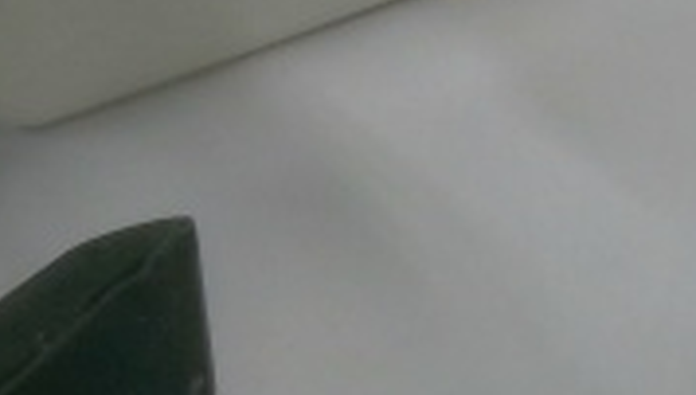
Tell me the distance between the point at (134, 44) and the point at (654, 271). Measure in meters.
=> 0.233 meters
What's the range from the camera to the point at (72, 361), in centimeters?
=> 7.2 centimeters
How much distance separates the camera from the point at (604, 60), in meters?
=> 0.356 meters
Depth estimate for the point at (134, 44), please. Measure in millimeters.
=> 375 millimeters
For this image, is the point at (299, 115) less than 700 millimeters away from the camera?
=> Yep
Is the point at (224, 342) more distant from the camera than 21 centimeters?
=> Yep
